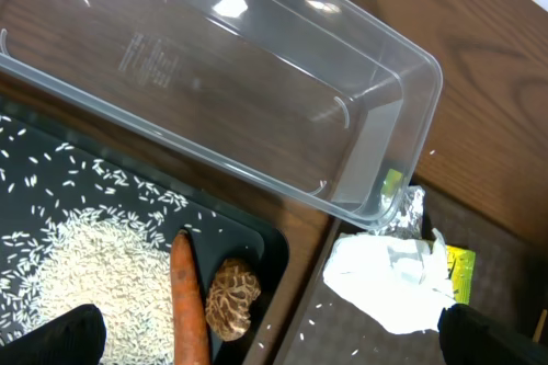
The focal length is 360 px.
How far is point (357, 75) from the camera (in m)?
0.30
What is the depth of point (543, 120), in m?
0.40
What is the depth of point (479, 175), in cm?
37.8
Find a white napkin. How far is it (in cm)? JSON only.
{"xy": [385, 273], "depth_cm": 30.9}
